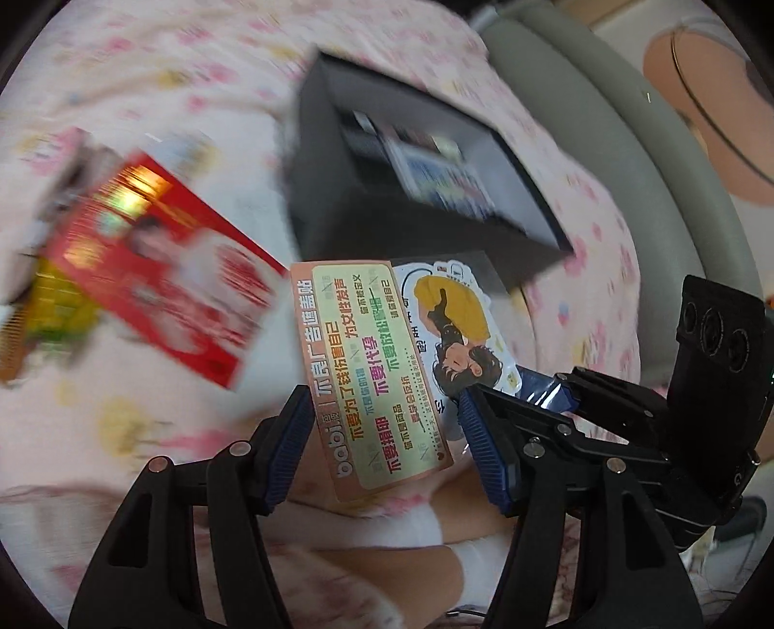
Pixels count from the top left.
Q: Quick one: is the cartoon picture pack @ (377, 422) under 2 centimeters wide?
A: No
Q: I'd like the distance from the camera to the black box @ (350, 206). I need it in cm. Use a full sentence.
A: The estimated depth of the black box @ (350, 206) from the camera is 14.3 centimeters.
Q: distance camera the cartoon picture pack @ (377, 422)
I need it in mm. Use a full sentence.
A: The camera sees the cartoon picture pack @ (377, 422) at a depth of 111 millimeters.
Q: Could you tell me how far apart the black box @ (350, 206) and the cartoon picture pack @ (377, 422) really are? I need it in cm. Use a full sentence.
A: Between the black box @ (350, 206) and the cartoon picture pack @ (377, 422), the distance is 10.4 centimeters.
